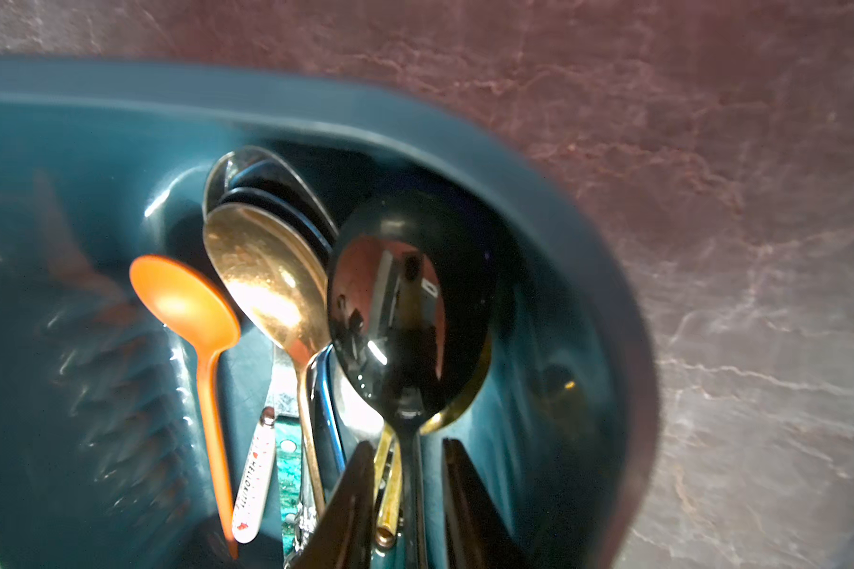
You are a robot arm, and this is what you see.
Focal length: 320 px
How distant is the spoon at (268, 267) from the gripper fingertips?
The gap between the jaw tips and the spoon at (268, 267) is about 0.066 m.
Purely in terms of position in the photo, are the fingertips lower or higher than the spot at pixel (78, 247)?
In the photo, the fingertips appear lower than the spot at pixel (78, 247).
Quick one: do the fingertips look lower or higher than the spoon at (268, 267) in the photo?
In the photo, the fingertips appear lower than the spoon at (268, 267).
